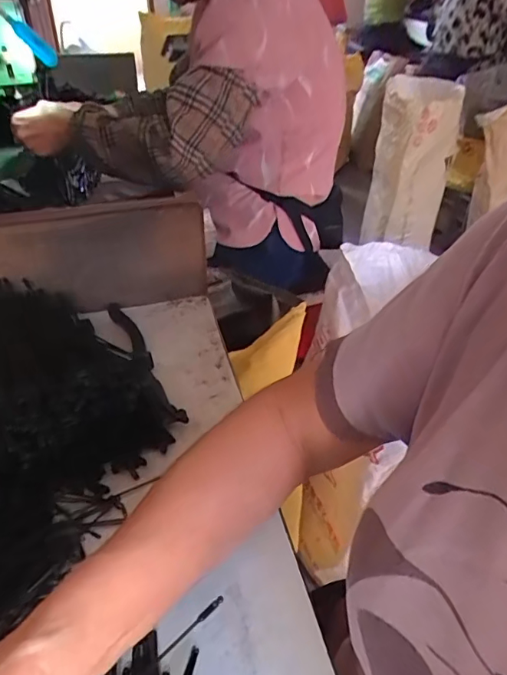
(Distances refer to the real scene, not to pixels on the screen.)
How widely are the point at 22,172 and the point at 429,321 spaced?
821 millimetres

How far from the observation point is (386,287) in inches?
38.09

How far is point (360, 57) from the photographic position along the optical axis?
100.01 inches

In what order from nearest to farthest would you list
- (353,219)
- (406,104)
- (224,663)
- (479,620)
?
1. (479,620)
2. (224,663)
3. (406,104)
4. (353,219)

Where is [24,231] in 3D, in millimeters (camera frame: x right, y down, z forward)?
(-225, -105, 502)

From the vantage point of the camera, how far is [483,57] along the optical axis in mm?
2041

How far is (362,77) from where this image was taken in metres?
2.50

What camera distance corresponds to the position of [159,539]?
270mm

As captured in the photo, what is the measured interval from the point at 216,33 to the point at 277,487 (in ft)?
2.06

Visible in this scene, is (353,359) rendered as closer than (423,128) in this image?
Yes

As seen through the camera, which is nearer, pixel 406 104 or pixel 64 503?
pixel 64 503

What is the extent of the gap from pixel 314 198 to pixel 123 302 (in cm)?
48.9

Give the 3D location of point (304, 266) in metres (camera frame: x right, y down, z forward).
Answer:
(0.096, -0.135, 0.969)

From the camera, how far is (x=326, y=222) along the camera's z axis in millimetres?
1002

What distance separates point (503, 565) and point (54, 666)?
0.612 feet

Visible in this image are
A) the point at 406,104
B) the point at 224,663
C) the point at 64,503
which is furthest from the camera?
the point at 406,104

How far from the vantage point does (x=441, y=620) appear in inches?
8.13

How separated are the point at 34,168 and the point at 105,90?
1.453ft

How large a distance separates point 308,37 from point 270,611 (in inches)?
29.93

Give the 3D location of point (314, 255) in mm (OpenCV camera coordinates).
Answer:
(116, -157, 979)

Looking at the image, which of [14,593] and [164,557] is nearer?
[164,557]

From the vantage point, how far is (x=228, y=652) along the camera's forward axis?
299 mm

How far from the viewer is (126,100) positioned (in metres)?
1.00
